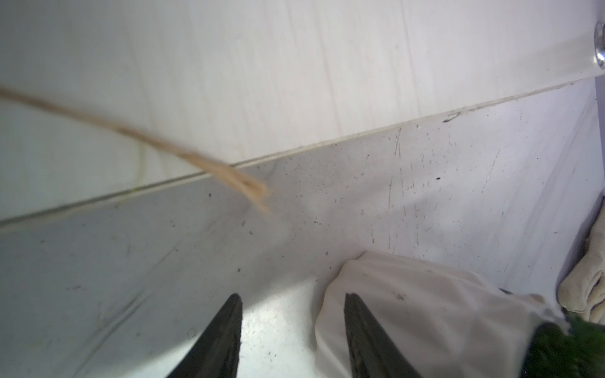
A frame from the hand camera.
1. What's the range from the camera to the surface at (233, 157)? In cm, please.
around 4.9 cm
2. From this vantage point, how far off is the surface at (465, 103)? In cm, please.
around 8.6 cm
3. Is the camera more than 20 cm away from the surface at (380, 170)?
no
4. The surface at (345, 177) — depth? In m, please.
around 0.140 m
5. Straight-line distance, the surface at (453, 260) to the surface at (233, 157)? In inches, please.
around 8.6 in
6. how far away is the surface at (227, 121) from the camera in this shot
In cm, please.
around 4.8 cm
